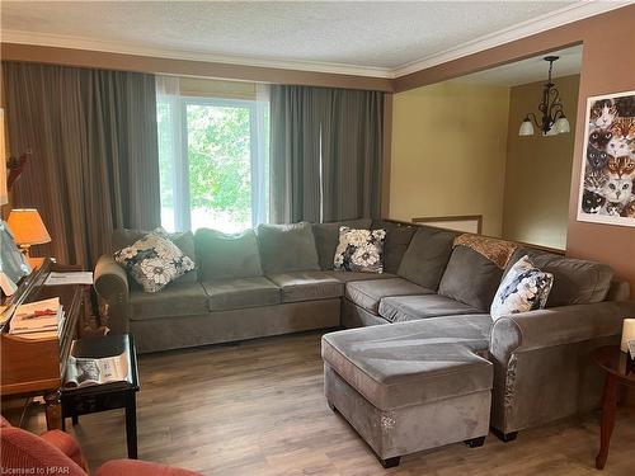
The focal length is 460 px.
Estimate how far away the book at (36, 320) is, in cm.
188.1
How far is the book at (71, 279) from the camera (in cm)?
290.4
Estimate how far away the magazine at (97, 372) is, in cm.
216.4
